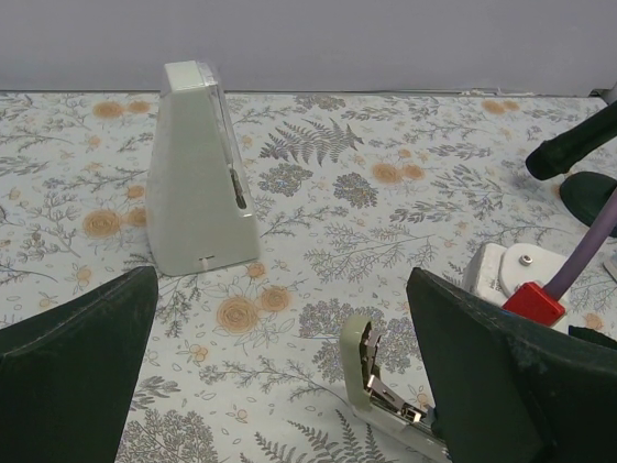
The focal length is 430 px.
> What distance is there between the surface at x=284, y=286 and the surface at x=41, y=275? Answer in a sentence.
The 3D distance between the surface at x=284, y=286 and the surface at x=41, y=275 comes to 23.8 cm.
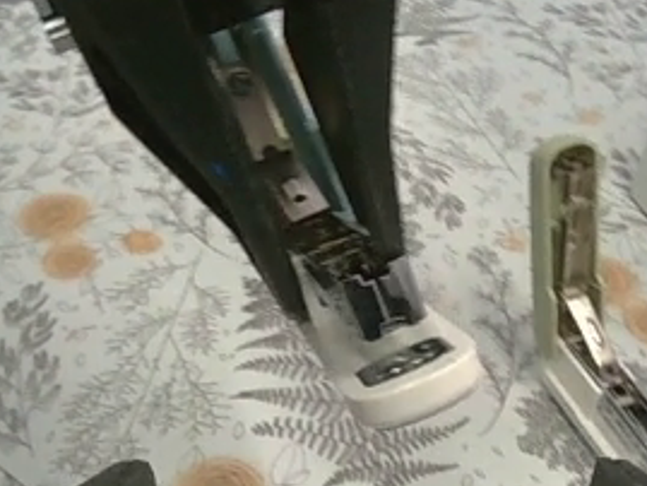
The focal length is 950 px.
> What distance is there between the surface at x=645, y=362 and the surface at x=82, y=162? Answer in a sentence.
The 3D distance between the surface at x=645, y=362 and the surface at x=82, y=162 comes to 34.2 cm.
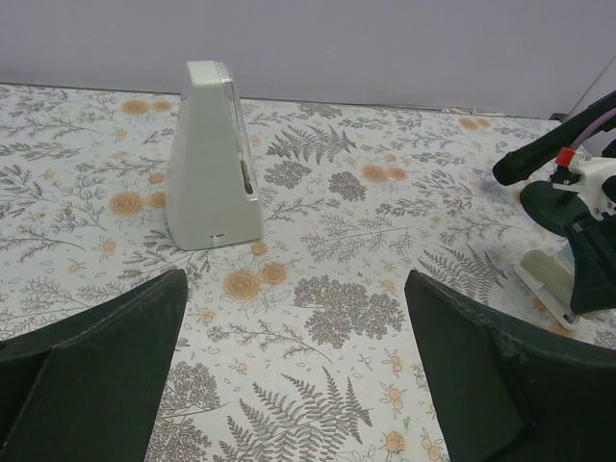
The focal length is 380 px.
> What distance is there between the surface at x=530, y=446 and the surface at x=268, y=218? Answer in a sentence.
The 3D distance between the surface at x=530, y=446 and the surface at x=268, y=218 comes to 43.5 cm.
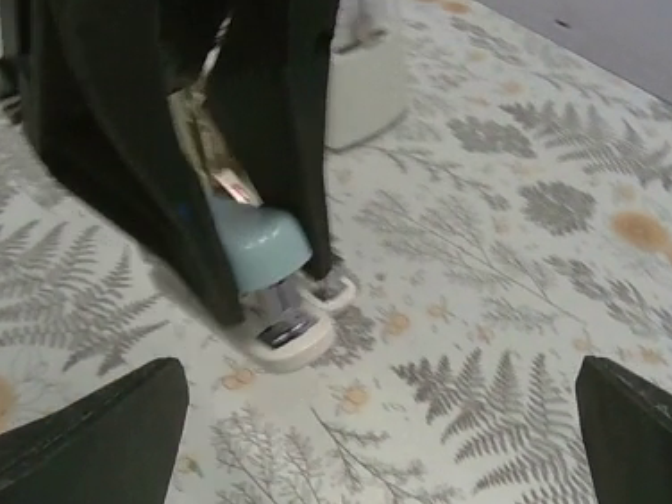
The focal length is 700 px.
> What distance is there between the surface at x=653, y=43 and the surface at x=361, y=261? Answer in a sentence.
The 3D distance between the surface at x=653, y=43 and the surface at x=361, y=261 comes to 40.3 cm.
